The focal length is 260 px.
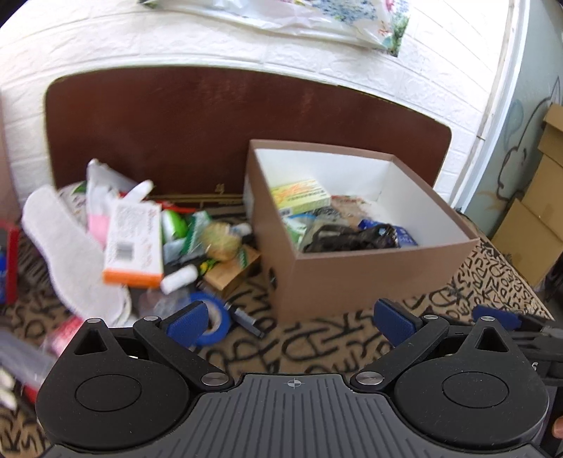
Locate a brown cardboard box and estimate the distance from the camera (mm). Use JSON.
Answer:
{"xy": [352, 278], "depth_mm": 268}

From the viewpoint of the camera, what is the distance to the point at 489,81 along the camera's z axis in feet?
1.711

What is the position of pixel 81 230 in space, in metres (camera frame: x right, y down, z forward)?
(-0.246, -0.010, 0.234)

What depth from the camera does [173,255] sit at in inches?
11.59

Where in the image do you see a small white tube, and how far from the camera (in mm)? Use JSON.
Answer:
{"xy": [179, 279], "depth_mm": 265}

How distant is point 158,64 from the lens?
28.9 cm

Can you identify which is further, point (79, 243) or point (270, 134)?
point (270, 134)

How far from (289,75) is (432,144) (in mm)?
386

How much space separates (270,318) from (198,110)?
320 mm

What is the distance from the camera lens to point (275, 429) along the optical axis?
4.2 centimetres

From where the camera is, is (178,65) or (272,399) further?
(178,65)

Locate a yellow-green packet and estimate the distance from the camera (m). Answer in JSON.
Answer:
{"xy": [301, 197], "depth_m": 0.449}

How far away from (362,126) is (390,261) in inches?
12.17

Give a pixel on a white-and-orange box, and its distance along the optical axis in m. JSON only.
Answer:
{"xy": [135, 242], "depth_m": 0.257}

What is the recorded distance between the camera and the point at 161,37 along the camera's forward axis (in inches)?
10.68

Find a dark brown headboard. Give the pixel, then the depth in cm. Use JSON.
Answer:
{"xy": [175, 134], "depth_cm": 36.3}

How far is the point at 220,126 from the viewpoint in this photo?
38.2 cm

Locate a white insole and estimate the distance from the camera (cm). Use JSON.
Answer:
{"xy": [67, 246], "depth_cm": 21.5}

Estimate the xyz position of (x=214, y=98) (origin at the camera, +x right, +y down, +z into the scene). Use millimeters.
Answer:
(-119, -215, 351)

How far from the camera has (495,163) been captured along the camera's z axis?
2.433 ft

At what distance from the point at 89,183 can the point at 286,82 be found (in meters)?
0.334

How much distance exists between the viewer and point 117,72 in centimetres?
26.4

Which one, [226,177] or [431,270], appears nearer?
[431,270]
